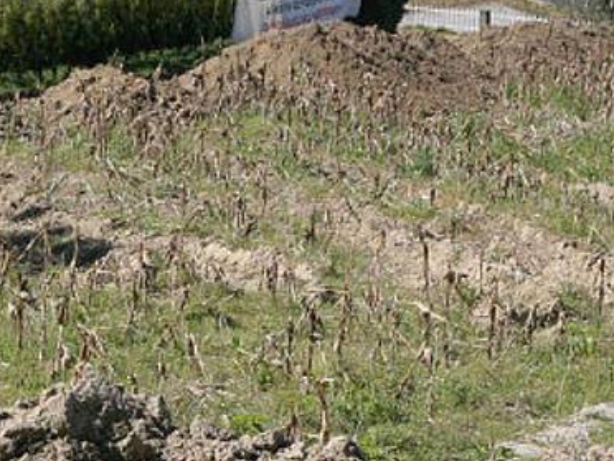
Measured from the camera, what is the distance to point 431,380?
1462cm

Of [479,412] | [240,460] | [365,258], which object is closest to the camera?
[240,460]

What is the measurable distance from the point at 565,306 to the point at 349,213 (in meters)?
3.61

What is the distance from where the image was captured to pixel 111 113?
24.4 m

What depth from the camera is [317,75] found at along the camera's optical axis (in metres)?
26.6

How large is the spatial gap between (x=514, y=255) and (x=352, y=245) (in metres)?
1.36

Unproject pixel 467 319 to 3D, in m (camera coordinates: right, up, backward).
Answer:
(1.16, -0.64, -16.31)

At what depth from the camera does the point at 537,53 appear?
1137 inches

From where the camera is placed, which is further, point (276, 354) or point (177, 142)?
point (177, 142)

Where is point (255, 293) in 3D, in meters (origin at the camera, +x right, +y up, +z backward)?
(-0.39, -0.47, -17.15)

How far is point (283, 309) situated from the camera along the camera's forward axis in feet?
54.6

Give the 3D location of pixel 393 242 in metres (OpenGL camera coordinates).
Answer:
(0.72, -0.10, -18.71)

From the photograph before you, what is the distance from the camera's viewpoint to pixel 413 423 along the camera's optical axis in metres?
13.9

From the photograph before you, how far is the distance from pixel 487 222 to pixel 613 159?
10.4 ft

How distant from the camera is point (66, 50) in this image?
3116 cm

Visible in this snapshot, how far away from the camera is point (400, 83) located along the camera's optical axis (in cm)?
2652

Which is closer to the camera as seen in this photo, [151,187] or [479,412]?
[479,412]

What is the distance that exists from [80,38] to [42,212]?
1136 centimetres

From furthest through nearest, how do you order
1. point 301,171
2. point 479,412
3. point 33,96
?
point 33,96, point 301,171, point 479,412

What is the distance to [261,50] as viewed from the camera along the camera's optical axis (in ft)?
91.4

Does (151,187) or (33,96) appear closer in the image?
(151,187)

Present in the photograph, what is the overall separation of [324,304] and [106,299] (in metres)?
1.61

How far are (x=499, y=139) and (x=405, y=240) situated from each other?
5336 millimetres
